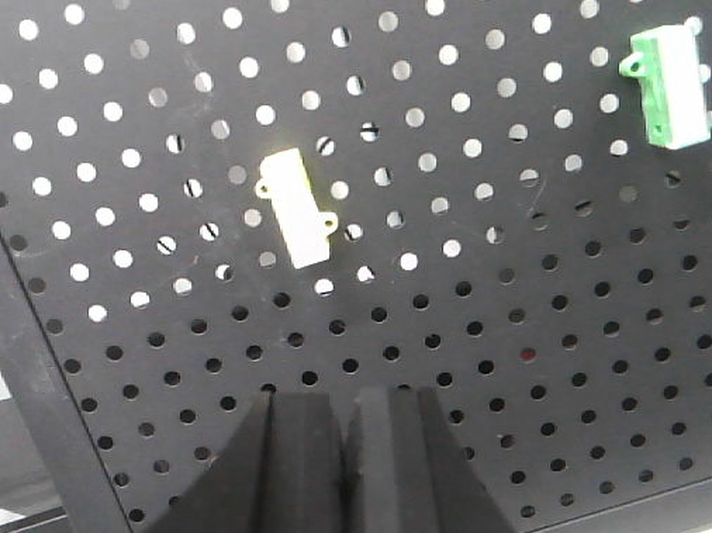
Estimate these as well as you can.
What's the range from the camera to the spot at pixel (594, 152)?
~237 mm

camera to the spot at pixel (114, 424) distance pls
~252 mm

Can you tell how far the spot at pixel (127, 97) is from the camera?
~224 mm

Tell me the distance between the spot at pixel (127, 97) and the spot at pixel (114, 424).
~116 mm

